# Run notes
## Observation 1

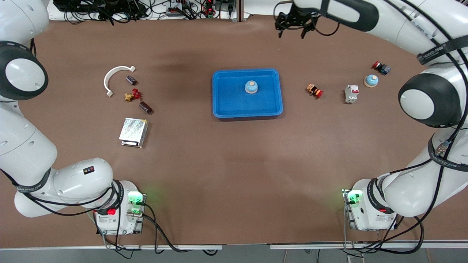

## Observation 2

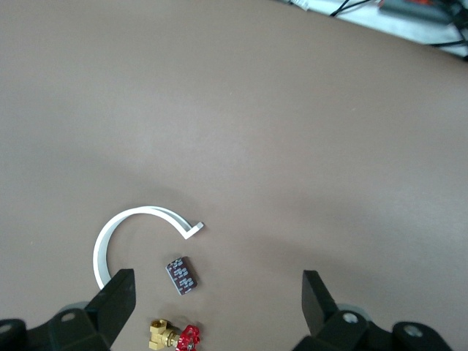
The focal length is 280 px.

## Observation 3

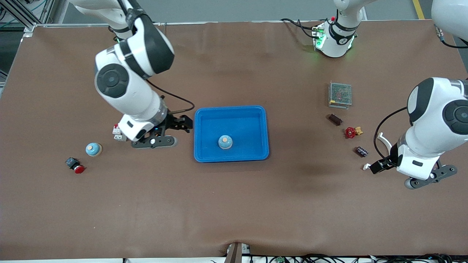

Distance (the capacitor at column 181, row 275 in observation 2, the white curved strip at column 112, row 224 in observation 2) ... 129 millimeters
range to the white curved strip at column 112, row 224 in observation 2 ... 423 millimeters
